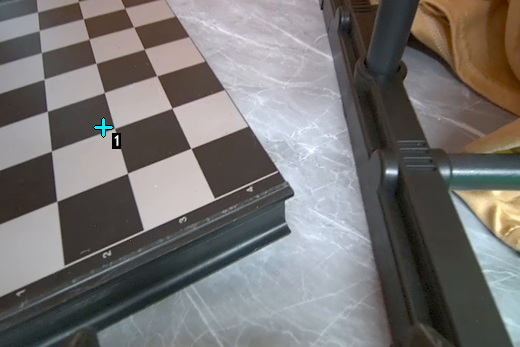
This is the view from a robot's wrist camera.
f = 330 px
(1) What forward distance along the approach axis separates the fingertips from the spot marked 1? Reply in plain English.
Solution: About 120 millimetres, forward only.
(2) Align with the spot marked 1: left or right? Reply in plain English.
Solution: Looks like left.
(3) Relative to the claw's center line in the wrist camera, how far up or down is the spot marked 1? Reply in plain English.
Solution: Target offset 16 millimetres up.
